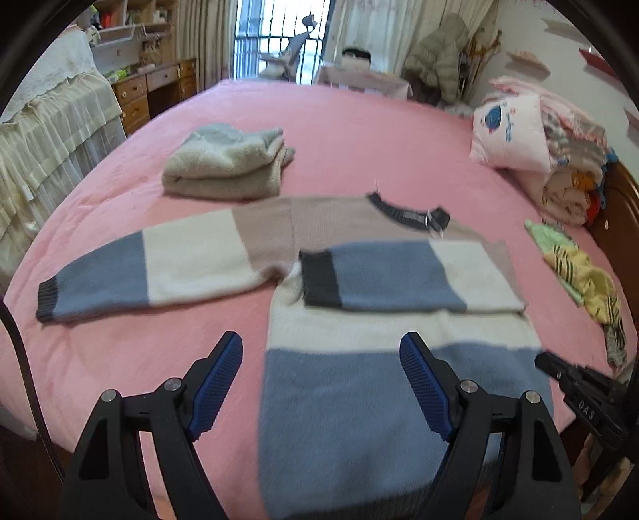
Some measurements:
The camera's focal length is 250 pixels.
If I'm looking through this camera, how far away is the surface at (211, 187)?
approximately 14.6 inches

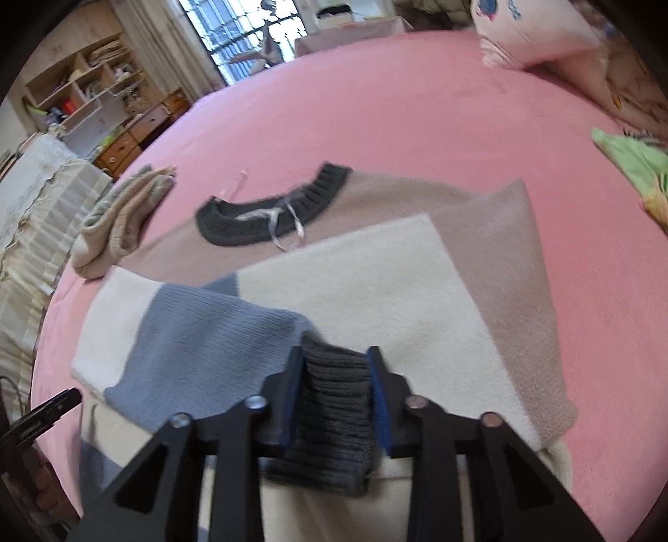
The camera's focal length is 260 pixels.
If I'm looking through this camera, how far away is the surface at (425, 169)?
approximately 8.0 inches

